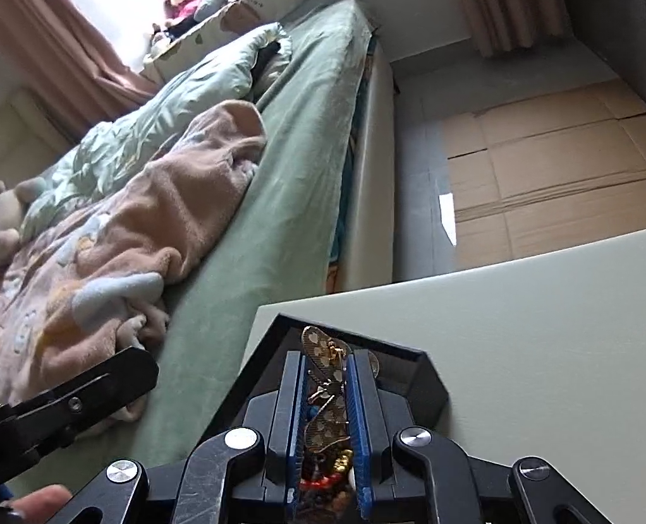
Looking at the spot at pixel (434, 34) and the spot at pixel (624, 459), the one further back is the spot at pixel (434, 34).
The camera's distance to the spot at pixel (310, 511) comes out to 18 cm.
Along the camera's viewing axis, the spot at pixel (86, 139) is 115 cm out.
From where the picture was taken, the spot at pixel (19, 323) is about 48 cm away.
